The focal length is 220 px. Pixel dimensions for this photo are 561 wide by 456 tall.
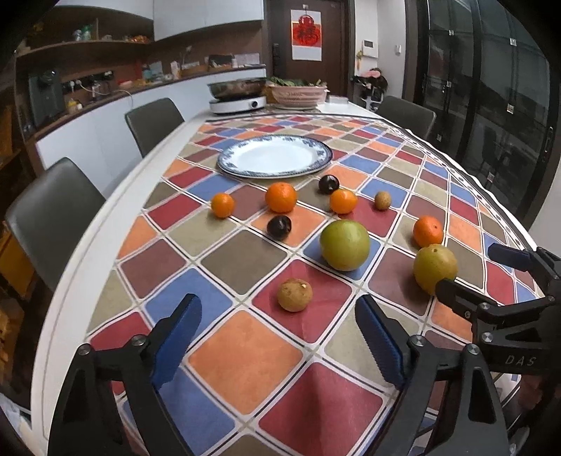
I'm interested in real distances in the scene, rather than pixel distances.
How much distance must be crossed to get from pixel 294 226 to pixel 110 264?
24.2cm

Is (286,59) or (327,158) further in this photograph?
(286,59)

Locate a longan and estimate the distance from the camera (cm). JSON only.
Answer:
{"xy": [295, 295], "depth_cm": 16.3}

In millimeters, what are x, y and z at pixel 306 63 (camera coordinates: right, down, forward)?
(314, -1928, 1783)

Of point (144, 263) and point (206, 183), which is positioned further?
point (206, 183)

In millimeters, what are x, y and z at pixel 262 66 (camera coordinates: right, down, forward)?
(-146, -1597, 1538)

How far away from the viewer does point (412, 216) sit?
10.39 inches

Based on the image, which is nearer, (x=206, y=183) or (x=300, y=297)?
(x=300, y=297)

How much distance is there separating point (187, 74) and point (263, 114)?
60.29 inches

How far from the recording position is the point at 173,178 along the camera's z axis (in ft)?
1.198

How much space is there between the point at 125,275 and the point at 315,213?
0.246 m

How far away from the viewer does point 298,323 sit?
0.168 meters

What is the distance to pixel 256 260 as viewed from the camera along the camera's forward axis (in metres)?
0.218

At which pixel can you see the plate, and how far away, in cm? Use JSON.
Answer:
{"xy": [274, 156], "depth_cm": 39.9}

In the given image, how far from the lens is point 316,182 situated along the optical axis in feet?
1.069

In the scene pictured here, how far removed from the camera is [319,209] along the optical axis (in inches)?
10.88

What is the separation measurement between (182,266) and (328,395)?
186mm

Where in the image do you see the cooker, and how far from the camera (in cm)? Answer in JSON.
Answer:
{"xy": [237, 104], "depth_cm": 71.1}

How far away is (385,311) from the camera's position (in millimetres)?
168

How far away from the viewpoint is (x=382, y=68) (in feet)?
5.139

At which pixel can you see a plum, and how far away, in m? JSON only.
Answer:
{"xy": [329, 184], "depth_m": 0.288}
